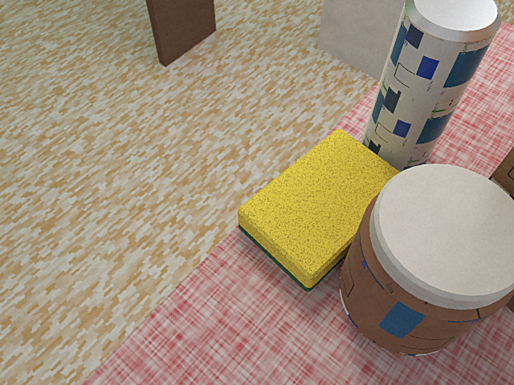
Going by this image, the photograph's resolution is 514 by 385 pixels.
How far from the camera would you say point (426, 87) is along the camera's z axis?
0.270 meters

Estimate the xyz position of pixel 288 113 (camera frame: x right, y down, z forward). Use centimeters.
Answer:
(11.2, -27.8, 159.5)

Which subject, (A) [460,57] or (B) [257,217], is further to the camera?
(B) [257,217]

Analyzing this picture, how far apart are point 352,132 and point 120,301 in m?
1.018

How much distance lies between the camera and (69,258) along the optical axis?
1.288 m

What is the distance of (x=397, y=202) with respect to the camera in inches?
8.91

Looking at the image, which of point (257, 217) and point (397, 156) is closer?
point (257, 217)

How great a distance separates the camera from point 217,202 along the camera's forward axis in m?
1.394

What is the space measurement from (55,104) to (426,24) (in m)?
1.602

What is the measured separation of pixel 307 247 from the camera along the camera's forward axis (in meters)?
0.289

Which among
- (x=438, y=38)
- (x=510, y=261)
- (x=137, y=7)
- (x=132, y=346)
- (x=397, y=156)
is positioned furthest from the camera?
(x=137, y=7)

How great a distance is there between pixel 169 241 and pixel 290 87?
73.3cm

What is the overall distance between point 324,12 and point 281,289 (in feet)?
5.052

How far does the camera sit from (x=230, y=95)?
163.9 cm

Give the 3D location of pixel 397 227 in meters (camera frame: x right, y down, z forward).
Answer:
(0.068, 0.017, 0.219)

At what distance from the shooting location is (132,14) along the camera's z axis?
74.26 inches

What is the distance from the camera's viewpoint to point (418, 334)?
23.8cm
